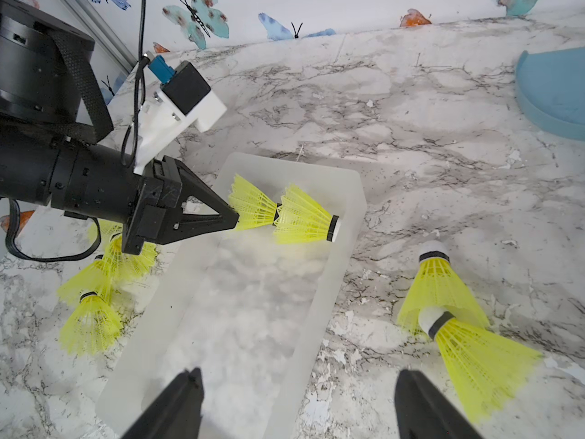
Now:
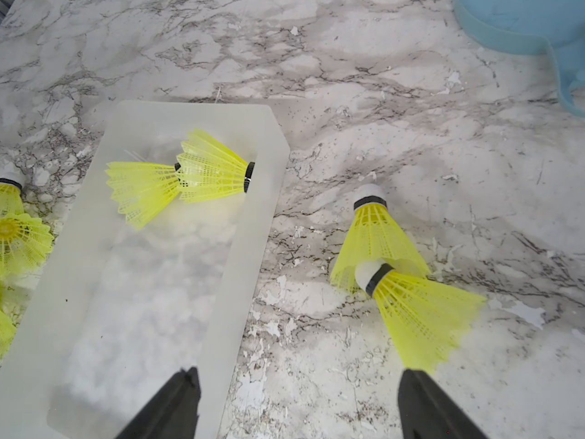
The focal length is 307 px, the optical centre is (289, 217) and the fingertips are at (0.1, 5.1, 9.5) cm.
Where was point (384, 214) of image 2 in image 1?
[448, 268]
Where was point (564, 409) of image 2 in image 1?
out of view
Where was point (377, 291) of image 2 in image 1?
[439, 335]
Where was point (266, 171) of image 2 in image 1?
[348, 225]
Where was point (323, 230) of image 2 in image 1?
[389, 276]
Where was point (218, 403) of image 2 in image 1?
[291, 415]
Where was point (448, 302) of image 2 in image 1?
[505, 354]
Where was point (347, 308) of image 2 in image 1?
[409, 347]
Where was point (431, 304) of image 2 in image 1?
[488, 354]
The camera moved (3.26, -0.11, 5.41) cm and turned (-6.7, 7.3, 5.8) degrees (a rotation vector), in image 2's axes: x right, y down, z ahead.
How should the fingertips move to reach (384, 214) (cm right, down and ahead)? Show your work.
Same point in image 1: (448, 268)
Lens distortion: small
With the camera's turn undone = (448, 268) rotated by (6.7, -7.3, -5.8) degrees = (402, 217)
Shift in x = 402 - 384 = 18 px
Pixels from centre = 402 - 289 = 113 px
Depth = (focal length × move right - pixels from centre × move ahead) / shift = (307 × 3.26 - 113 × 5.41) / 18 = (1000.82 - 611.33) / 18 = 389.49 / 18 = 21.6 cm
Right of the camera = (x - centre x) × depth / focal length = (384 - 289) × 21.6 / 307 = 6.7 cm
Down from the camera = (y - centre y) × depth / focal length = (214 - 217) × 21.6 / 307 = -0.2 cm
Offset = (right, down, depth) - fingertips = (6.7, -0.2, 21.6) - (0.1, 5.1, 9.5) = (6.6, -5.3, 12.1) cm
Would the fingertips close on that exact spot? no
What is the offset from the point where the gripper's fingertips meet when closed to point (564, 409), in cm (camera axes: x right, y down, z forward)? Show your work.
Same point in image 1: out of view, so can't triangulate
Estimated depth ≈ 18.4 cm
Right of the camera ≈ 16.5 cm
Down from the camera ≈ 10.8 cm
Offset = (right, down, depth) - fingertips = (16.5, 10.8, 18.4) - (0.1, 5.1, 9.5) = (16.4, 5.7, 8.9) cm
Would the fingertips close on that exact spot? no
